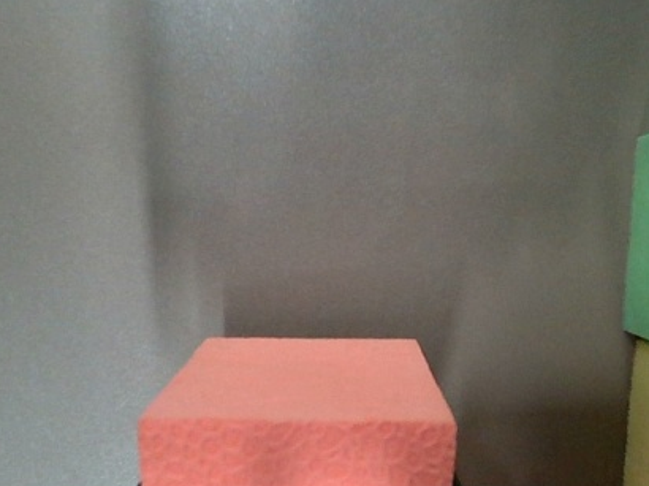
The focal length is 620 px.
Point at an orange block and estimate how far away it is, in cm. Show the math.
Location: (296, 456)
Endpoints: (143, 484), (450, 484)
Span in pixels = 450 - 143 = 307 px
True span: about 5.8 cm
Distance = focal length * true span / span in pixels = 620 * 5.8 / 307 = 11.7 cm
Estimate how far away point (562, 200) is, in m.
0.19
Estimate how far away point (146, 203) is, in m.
0.18
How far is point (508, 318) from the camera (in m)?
0.19
